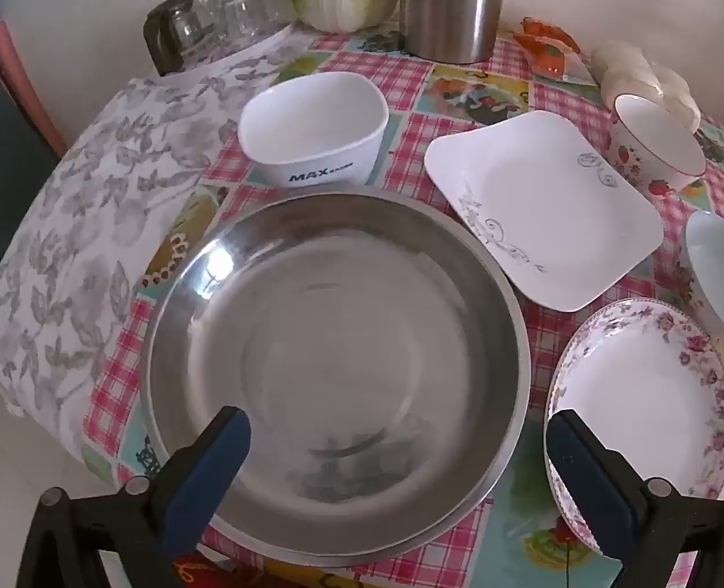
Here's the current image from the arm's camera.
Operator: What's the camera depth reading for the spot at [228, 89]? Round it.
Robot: 37 cm.
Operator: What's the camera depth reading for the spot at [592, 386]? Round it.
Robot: 21 cm.
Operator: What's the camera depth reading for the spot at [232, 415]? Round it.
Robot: 9 cm.
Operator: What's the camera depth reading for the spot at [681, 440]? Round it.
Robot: 18 cm.
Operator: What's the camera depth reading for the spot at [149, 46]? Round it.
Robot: 32 cm.
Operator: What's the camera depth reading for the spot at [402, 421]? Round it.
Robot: 22 cm.
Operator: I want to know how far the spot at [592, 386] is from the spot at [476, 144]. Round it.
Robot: 22 cm.
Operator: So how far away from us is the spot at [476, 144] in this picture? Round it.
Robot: 29 cm.
